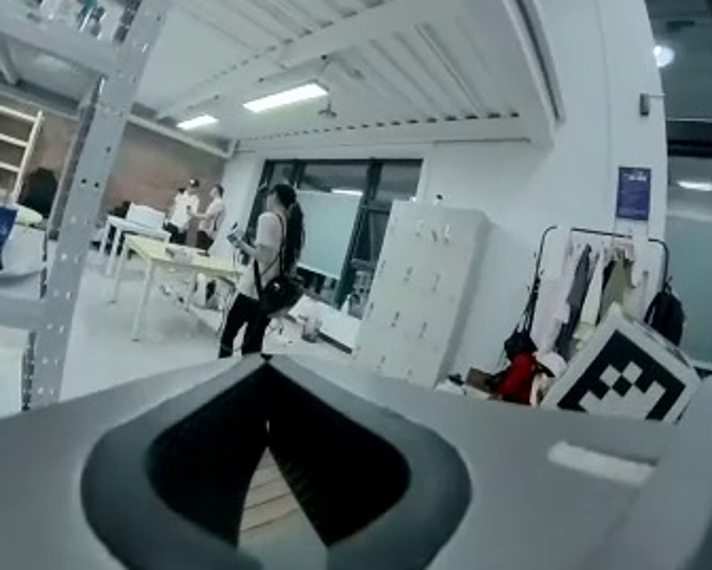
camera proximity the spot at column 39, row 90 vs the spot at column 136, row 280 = spot at column 39, row 90
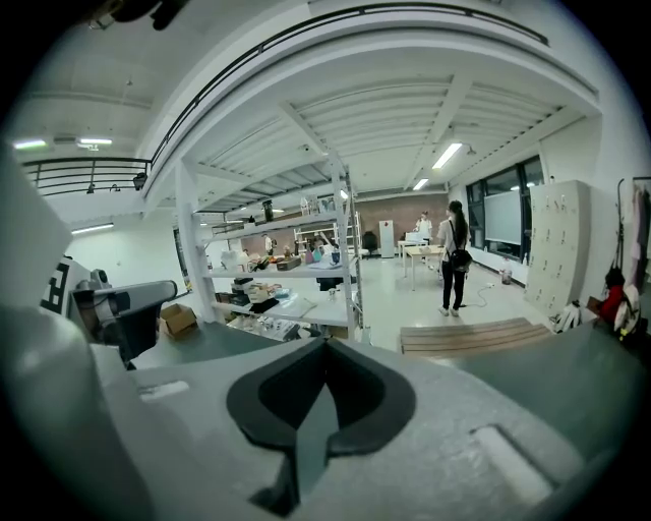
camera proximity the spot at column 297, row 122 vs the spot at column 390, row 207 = spot at column 297, row 122
